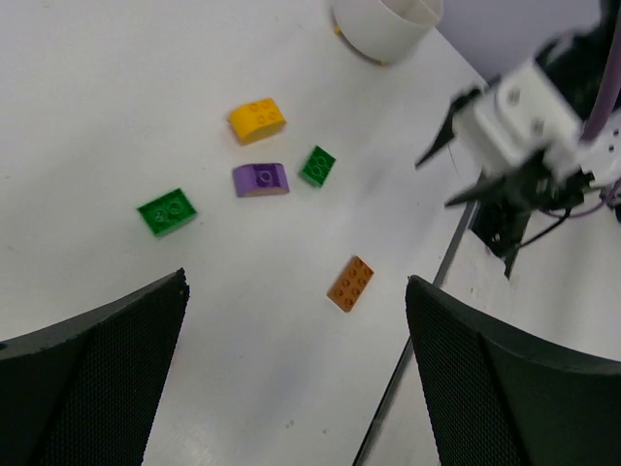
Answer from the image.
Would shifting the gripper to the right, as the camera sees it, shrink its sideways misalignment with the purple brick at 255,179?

No.

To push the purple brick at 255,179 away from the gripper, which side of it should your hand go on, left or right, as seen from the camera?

Right.

